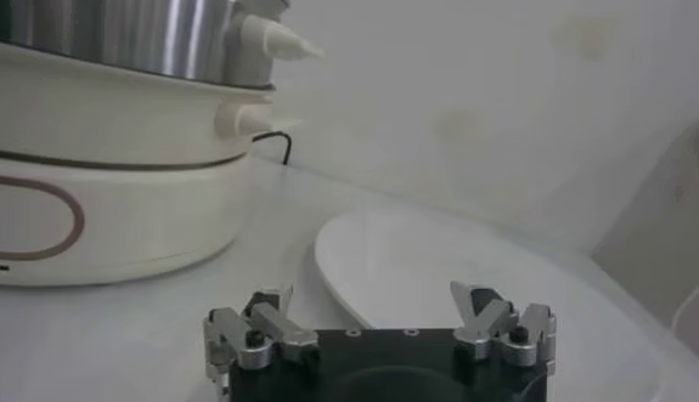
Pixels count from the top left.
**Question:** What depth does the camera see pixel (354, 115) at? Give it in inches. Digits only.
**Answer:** 25.2

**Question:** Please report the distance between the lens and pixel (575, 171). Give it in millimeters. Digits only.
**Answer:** 625

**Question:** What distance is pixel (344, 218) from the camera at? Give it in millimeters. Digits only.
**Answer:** 429

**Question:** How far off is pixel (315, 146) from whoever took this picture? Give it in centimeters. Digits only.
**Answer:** 66.2

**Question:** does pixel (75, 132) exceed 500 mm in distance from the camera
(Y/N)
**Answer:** N

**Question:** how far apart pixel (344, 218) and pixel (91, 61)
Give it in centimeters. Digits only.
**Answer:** 27.0

